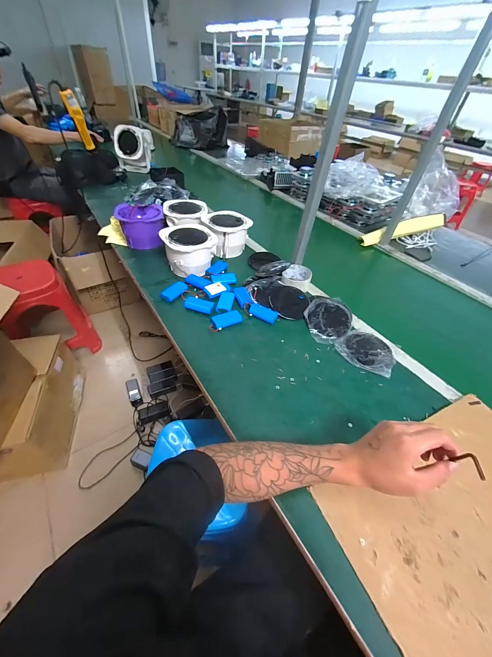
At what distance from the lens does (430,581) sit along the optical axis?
31.1 centimetres

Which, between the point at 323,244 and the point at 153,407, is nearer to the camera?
the point at 323,244

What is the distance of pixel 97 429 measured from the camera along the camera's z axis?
117.7cm

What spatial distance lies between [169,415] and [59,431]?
0.443 metres

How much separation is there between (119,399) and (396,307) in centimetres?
135.3

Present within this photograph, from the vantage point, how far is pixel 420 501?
1.222 feet

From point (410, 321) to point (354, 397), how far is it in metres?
0.673

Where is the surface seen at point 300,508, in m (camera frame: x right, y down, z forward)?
(0.074, 0.246, 0.347)

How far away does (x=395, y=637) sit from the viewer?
0.277 m

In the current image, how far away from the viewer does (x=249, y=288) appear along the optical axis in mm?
698

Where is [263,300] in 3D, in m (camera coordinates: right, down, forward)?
(0.046, -0.074, 0.666)

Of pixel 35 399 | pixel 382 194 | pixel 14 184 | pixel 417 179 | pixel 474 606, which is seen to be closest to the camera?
pixel 474 606

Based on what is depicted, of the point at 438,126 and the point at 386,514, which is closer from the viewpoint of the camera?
the point at 386,514

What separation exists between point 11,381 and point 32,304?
0.531 metres

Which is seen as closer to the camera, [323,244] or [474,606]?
[474,606]

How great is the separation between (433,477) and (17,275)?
1.706 meters

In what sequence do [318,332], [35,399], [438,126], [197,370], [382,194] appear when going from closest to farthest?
[197,370] → [318,332] → [438,126] → [35,399] → [382,194]

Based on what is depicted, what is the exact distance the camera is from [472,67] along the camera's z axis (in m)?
0.630

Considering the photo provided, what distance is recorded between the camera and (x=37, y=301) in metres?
1.198

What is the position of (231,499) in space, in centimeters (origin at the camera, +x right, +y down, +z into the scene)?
(-1.9, 22.8, 33.9)

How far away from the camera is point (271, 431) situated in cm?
42.9

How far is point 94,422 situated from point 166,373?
386 mm

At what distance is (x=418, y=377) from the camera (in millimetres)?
538
